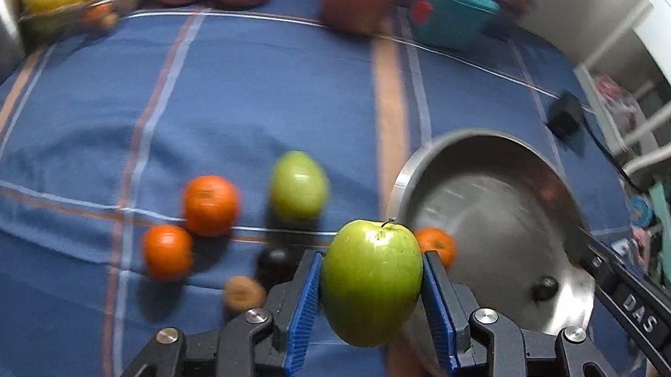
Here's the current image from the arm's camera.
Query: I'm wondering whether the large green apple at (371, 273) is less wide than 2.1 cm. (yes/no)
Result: no
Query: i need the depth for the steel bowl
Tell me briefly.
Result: About 27.4 cm.
